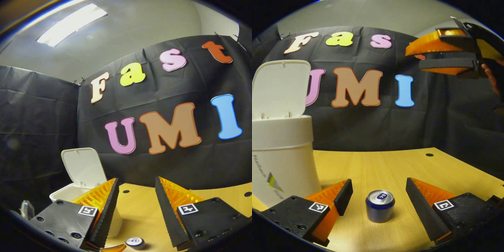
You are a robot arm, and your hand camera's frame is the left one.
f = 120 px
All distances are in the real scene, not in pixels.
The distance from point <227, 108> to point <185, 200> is 663 mm.
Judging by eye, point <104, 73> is 1072 mm from the camera.
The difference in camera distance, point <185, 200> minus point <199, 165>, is -452 mm.
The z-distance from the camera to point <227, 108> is 451 mm.
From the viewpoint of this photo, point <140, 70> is 844 mm away.
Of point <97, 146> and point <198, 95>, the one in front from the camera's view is point <198, 95>.
